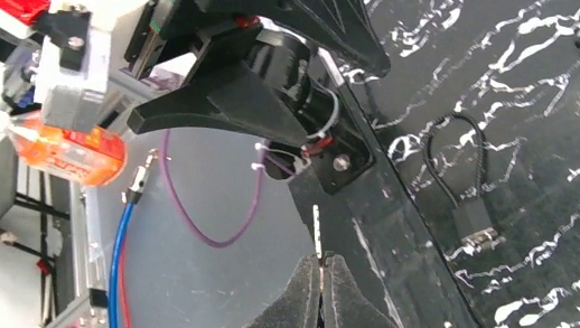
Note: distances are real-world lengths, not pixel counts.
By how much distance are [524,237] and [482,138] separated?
10.6 cm

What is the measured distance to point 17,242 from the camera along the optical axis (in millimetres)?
2426

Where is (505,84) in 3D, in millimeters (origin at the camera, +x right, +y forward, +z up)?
(206, 454, 76)

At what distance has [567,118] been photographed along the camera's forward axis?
0.41 metres

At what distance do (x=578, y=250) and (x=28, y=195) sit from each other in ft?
8.96

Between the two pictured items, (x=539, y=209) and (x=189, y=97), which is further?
(x=539, y=209)

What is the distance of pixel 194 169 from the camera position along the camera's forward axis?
0.74 meters

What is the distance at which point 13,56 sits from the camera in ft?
4.27

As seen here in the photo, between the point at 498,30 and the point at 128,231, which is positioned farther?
the point at 128,231

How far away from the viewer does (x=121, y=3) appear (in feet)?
0.81

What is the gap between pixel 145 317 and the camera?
691 mm

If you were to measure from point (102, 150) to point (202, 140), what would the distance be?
0.662 ft

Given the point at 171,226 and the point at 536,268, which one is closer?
the point at 536,268

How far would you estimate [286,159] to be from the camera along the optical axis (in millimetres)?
610

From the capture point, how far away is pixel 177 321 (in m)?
0.64

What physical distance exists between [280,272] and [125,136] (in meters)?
0.49

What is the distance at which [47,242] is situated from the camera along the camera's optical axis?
8.667 ft

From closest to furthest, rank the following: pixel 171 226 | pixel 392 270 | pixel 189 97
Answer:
pixel 189 97 < pixel 392 270 < pixel 171 226

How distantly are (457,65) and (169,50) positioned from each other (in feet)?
1.04

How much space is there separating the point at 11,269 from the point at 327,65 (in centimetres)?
232.5

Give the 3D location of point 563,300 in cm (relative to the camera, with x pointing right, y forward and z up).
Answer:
(21.4, 35.5, -10.6)

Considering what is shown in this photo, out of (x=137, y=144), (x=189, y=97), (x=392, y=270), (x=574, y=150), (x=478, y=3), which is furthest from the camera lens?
(x=137, y=144)

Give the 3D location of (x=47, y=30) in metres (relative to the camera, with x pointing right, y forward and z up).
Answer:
(-0.103, 0.221, 0.057)
